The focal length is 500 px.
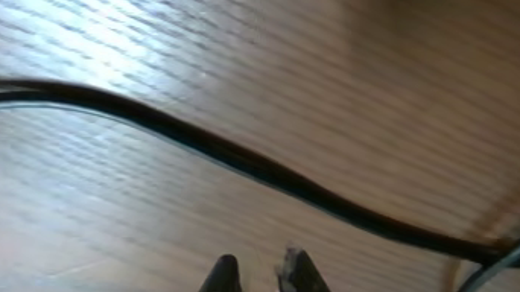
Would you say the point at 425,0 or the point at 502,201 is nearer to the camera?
the point at 425,0

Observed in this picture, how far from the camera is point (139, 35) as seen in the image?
12.4cm

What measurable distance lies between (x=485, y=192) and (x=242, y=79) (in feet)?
0.288

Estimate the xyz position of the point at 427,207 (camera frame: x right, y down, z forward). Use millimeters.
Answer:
(56, 20, 166)

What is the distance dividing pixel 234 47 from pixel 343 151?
0.048 m

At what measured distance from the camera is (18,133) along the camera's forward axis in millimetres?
150

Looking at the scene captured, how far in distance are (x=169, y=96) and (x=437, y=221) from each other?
0.328ft

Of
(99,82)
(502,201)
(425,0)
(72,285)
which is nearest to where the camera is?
(425,0)

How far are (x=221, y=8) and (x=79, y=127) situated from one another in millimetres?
60

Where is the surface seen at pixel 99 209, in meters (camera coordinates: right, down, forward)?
(-0.056, 0.022, 0.174)

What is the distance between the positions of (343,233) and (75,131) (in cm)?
9.7

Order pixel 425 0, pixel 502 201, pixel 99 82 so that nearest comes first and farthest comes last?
pixel 425 0, pixel 99 82, pixel 502 201

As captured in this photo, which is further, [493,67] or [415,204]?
[415,204]

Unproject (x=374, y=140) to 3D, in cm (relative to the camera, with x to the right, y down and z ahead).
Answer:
(3.4, -0.2, 14.6)

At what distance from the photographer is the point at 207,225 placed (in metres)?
0.178

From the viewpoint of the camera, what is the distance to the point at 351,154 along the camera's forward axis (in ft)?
0.493

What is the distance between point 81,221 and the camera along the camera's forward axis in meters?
0.179

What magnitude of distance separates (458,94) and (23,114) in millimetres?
125

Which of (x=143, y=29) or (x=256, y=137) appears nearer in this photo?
(x=143, y=29)

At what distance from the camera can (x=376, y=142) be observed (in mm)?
146

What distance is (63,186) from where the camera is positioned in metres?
0.166

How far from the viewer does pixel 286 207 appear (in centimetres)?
16.9

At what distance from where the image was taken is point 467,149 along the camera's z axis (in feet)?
0.484
